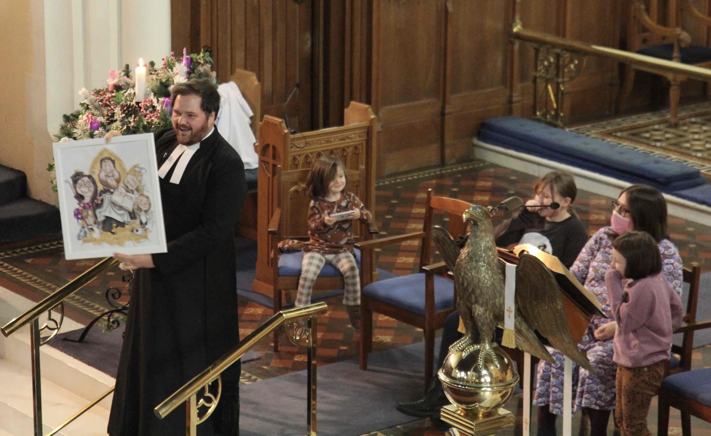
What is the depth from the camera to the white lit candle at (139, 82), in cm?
972.7
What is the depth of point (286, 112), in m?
14.937
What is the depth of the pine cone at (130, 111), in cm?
988.3
